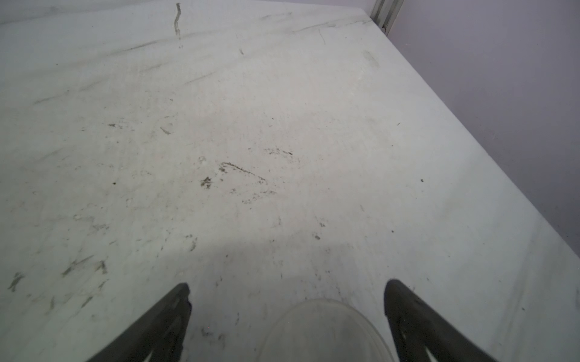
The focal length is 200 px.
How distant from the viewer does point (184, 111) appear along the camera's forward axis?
0.168 meters

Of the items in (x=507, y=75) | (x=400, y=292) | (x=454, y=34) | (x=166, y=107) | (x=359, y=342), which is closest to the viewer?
(x=400, y=292)

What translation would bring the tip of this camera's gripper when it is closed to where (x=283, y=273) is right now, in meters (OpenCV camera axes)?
(-0.002, 0.002, 0.023)

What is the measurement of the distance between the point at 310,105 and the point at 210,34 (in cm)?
14.6

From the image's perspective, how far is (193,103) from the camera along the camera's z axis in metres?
0.175

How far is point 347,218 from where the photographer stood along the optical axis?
14.3 centimetres

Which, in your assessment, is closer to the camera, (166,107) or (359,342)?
(359,342)

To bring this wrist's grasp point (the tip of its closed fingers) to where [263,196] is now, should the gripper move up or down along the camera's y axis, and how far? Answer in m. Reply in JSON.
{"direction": "up", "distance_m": 0.038}

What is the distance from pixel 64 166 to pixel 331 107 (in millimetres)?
207

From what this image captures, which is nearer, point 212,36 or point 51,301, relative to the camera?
point 51,301

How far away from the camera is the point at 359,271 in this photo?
12.5cm

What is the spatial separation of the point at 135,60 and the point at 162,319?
21.3 cm

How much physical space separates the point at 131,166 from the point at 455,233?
9.21 inches

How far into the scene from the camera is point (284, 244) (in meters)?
0.127

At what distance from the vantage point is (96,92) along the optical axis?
164mm

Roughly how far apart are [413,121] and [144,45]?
0.926 ft

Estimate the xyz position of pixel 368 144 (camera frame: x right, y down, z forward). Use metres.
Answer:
(0.074, -0.027, 0.183)

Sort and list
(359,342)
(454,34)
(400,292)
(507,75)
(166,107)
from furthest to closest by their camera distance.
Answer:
1. (454,34)
2. (507,75)
3. (166,107)
4. (359,342)
5. (400,292)

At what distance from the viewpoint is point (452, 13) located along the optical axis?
0.867ft

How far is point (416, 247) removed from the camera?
139 millimetres

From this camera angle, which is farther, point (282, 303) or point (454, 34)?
point (454, 34)

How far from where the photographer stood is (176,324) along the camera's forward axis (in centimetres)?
8.5

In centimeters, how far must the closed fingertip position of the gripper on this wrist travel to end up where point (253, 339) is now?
3.0

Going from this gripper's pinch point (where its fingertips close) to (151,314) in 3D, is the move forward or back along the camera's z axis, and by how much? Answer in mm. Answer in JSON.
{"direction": "back", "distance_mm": 21}

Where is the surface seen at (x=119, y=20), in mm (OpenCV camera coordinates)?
(-181, -158, 219)

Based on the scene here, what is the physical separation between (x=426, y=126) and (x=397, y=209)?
0.364 ft

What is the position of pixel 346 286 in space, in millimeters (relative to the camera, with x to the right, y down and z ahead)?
(35, 60, 120)
